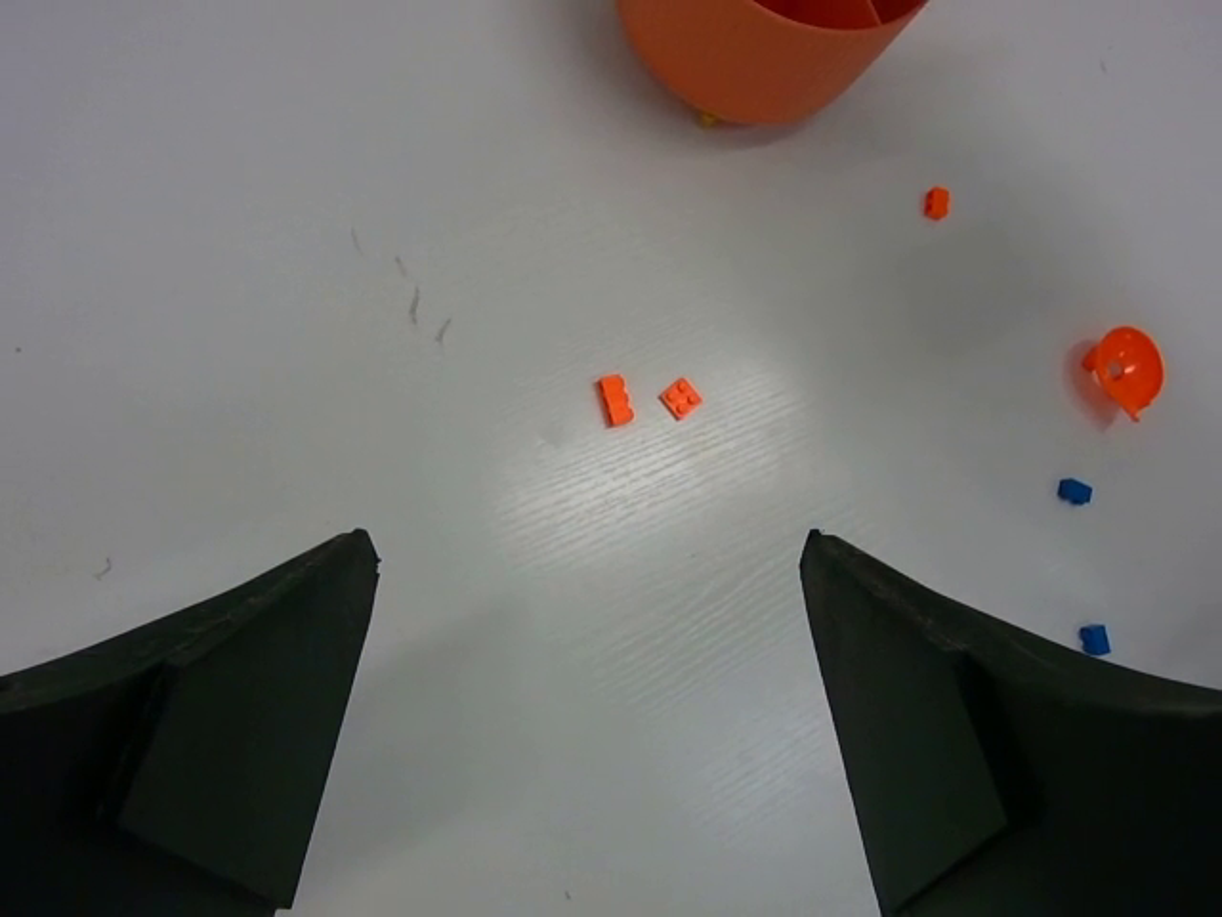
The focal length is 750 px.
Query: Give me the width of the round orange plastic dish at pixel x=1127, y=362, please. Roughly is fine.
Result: Maybe 0.05 metres.
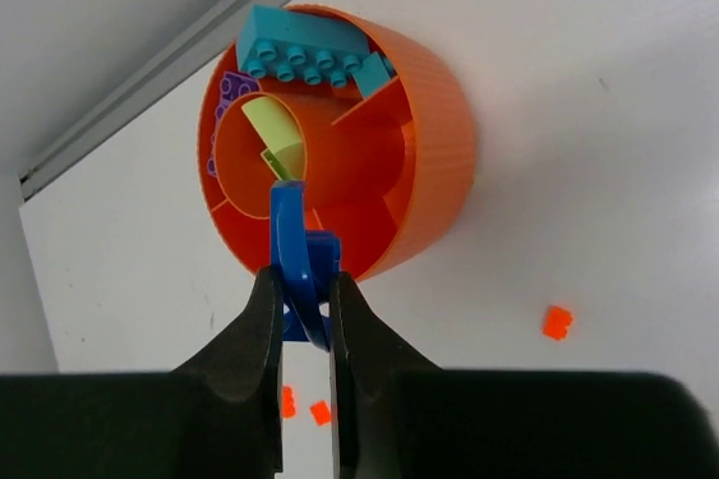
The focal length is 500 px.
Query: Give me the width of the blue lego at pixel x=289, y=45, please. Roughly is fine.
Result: Maybe 0.03 metres.
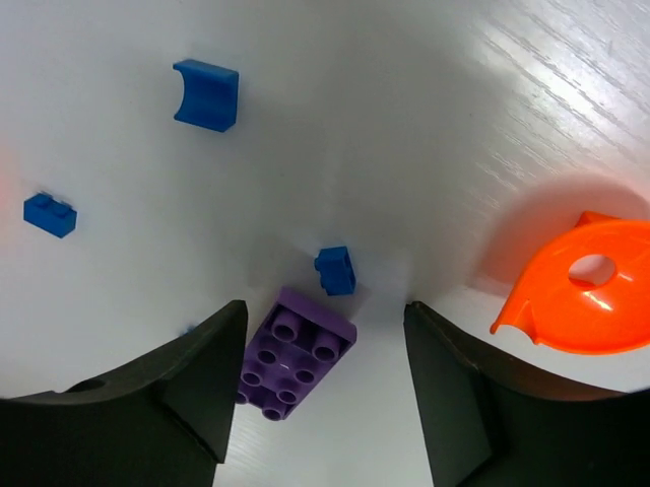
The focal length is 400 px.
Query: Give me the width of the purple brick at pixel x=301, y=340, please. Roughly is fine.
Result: Maybe 0.03 metres.
